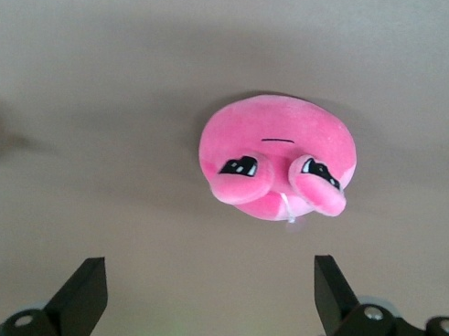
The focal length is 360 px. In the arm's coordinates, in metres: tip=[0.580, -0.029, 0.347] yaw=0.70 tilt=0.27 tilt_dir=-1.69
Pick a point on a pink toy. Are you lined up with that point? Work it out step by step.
Pink toy: at (277, 155)
Spot straight below the gripper: (264, 125)
Error right in the picture ≈ 0.017 m
Error up in the picture ≈ -0.023 m
Picture right, in the arm's axes = (cos(yaw), sin(yaw)) = (cos(0.70), sin(0.70)) = (0.765, 0.644)
Picture up, in the arm's axes = (-sin(yaw), cos(yaw)) = (-0.644, 0.765)
Move = error right · picture right + error up · picture up = 0.017 · (0.765, 0.644) + (-0.023) · (-0.644, 0.765) = (0.028, -0.007) m
Goal = tip + move = (0.580, -0.029) + (0.028, -0.007) = (0.608, -0.036) m
Distance to move = √(0.028² + (-0.007)²) = 0.029 m
Lined up (within 0.02 m)? 0.029 ≥ 0.02, so no
